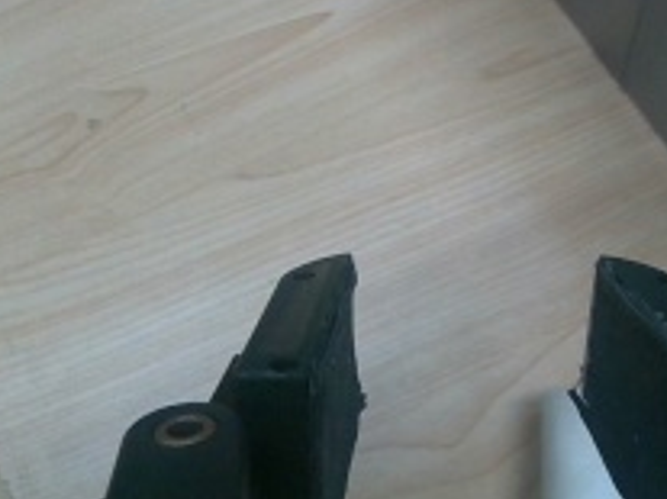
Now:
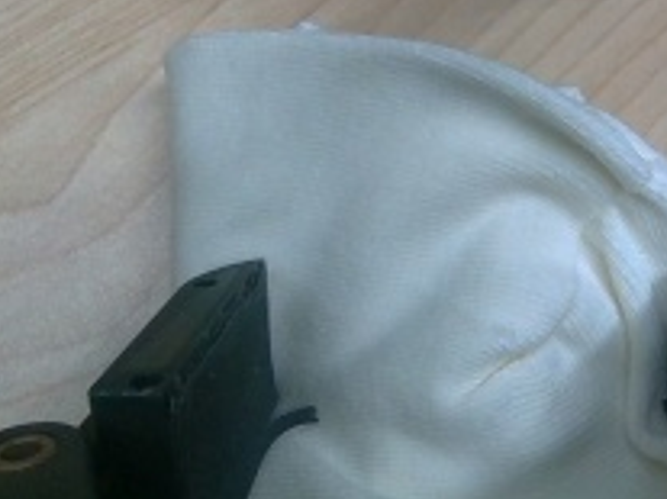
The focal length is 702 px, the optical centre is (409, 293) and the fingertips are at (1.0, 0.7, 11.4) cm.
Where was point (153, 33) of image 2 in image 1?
[524, 351]
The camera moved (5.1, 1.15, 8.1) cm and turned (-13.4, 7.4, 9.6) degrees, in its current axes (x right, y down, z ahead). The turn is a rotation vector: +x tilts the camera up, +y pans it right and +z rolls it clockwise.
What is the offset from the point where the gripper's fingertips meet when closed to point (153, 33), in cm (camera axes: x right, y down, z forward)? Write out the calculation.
In image 1: (524, 351)
Lens distortion: small
Without the rotation = (524, 351) rotated by (13.4, -7.4, -9.6) degrees = (427, 174)
Disparity in x = 427 - 153 = 274 px
Pixels from centre = 427 - 409 = 18 px
Depth = (focal length * move right - pixels from centre * move ahead) / disparity = (702 * 5.1 - 18 * 8.1) / 274 = (3580.2 - 145.8) / 274 = 3434.4 / 274 = 12.5 cm
Right of the camera = (x - centre x) * depth / focal length = (153 - 409) * 12.5 / 702 = -4.6 cm
Down from the camera = (y - centre y) * depth / focal length = (33 - 293) * 12.5 / 702 = -4.6 cm
From the fingertips = (right, down, depth) - fingertips = (-4.6, -4.6, 12.5) - (1.0, 0.7, 11.4) = (-5.6, -5.3, 1.1) cm
If I closed now, would that point be between the fingertips? no
